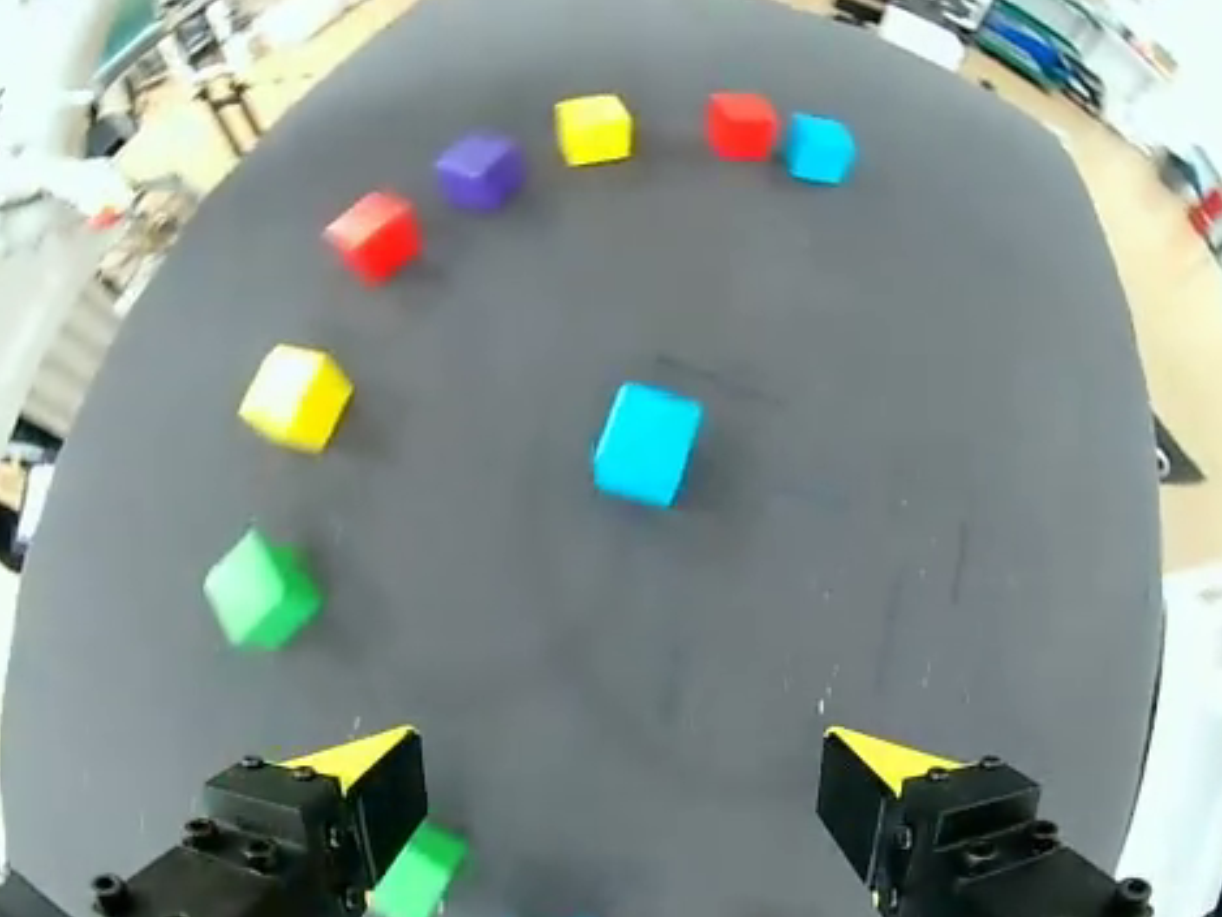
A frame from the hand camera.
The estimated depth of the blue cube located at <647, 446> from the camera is 18.5 cm.
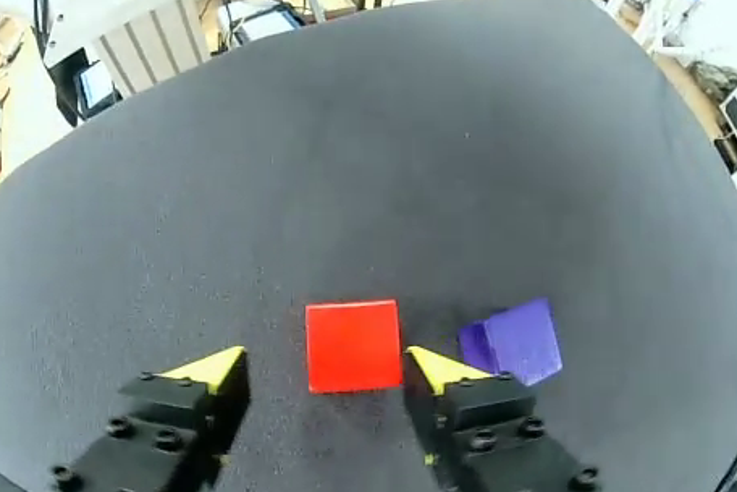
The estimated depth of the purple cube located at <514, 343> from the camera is 10.6 cm.
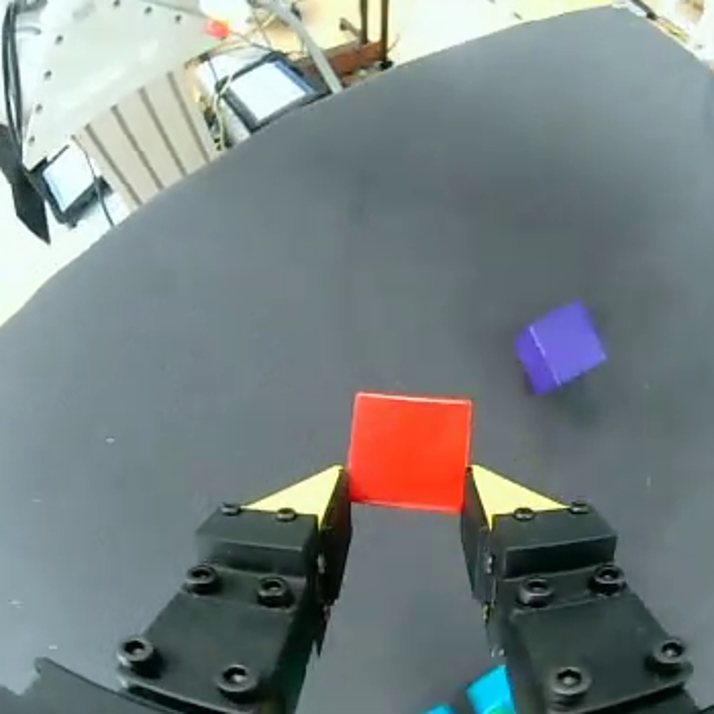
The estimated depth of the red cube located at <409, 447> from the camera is 11.4 cm.
